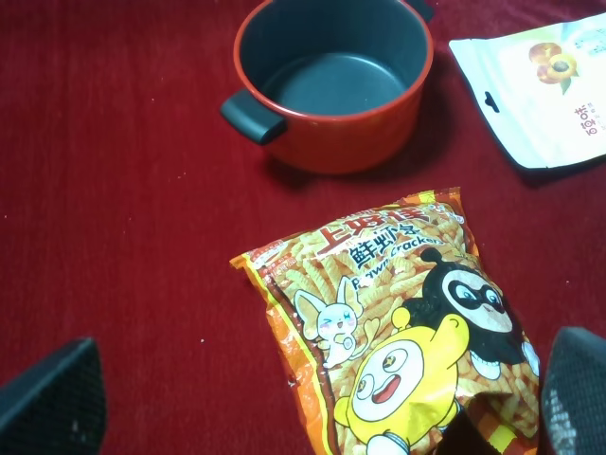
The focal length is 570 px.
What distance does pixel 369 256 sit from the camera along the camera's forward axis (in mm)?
335

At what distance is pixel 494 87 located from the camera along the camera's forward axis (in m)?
0.441

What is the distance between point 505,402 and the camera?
0.902 feet

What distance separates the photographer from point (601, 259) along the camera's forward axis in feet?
1.242

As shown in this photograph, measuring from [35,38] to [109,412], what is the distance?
0.357 meters

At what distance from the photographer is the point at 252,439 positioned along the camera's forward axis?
1.091 ft

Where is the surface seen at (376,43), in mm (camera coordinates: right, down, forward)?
(59, -143, 458)

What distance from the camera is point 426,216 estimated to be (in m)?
0.356

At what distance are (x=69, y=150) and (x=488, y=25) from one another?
362 millimetres

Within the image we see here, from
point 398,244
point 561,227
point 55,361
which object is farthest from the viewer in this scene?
point 561,227

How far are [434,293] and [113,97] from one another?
0.322 meters

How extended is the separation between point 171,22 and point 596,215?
387 mm

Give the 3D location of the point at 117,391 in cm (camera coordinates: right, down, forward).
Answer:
(-11.2, 10.1, 35.3)

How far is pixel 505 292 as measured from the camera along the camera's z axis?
0.370 meters

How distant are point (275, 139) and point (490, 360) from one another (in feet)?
0.661

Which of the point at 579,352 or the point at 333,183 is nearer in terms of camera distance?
the point at 579,352

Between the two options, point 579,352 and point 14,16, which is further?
point 14,16

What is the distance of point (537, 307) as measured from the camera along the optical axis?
14.36 inches

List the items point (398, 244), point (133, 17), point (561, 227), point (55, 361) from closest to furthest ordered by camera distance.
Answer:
point (55, 361), point (398, 244), point (561, 227), point (133, 17)

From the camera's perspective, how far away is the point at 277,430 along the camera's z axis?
1.097 feet

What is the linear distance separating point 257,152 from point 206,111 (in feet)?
0.202

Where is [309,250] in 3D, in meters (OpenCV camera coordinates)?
(0.004, 0.016, 0.346)
